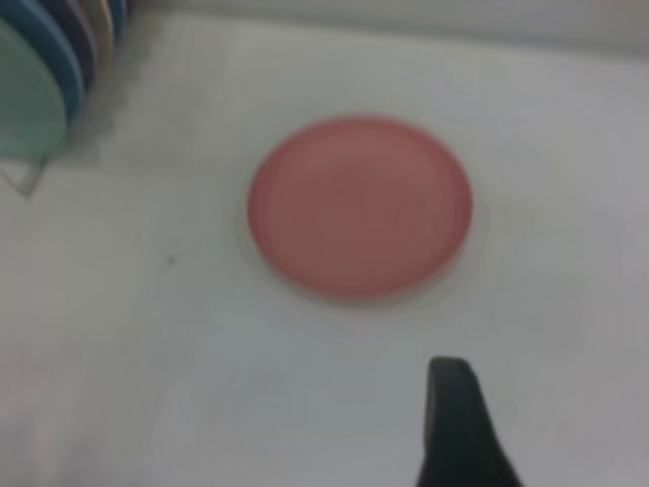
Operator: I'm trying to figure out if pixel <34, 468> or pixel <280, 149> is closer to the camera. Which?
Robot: pixel <34, 468>
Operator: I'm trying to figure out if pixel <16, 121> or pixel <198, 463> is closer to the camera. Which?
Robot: pixel <198, 463>
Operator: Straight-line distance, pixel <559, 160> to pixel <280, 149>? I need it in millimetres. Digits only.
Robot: 267
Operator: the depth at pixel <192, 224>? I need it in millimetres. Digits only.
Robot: 582
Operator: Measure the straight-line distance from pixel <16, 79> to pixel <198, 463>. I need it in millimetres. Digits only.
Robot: 369
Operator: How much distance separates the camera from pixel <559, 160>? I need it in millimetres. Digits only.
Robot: 592
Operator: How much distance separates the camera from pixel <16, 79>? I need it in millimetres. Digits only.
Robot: 554
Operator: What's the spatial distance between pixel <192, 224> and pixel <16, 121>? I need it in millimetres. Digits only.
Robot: 196
